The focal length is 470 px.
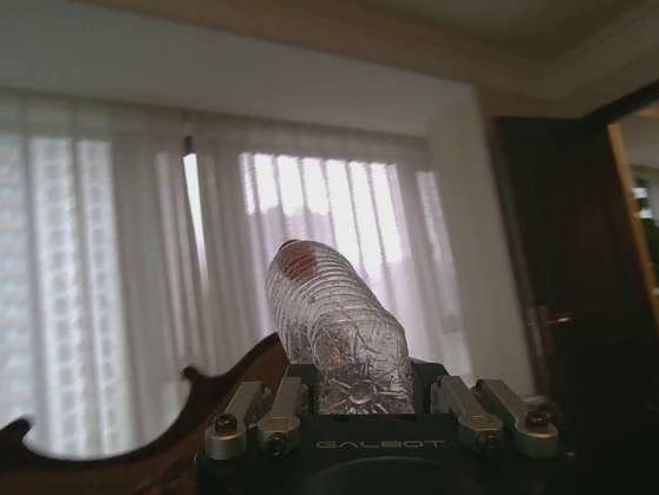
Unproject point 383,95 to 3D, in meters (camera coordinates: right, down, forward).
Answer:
(0.294, -0.829, 2.560)

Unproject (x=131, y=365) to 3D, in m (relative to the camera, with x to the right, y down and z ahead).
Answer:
(-0.916, 0.547, 2.151)

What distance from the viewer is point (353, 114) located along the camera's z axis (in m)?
2.762

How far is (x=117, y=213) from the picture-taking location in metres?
2.280

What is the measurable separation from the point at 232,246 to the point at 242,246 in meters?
0.059

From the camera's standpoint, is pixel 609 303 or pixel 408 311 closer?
pixel 609 303

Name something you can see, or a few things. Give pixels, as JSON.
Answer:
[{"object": "bottle", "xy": [337, 325]}]

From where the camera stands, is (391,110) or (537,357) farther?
(391,110)

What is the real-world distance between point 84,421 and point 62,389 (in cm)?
16.9

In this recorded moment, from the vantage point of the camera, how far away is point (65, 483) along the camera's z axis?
141.5 centimetres

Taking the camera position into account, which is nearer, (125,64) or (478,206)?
(125,64)

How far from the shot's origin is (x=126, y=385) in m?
2.123

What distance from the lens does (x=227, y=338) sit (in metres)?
2.407

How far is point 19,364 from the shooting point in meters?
1.945

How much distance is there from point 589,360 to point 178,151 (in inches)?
90.75

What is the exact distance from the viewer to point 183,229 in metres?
2.426

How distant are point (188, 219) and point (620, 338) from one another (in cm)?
225.5

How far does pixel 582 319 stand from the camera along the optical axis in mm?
2175
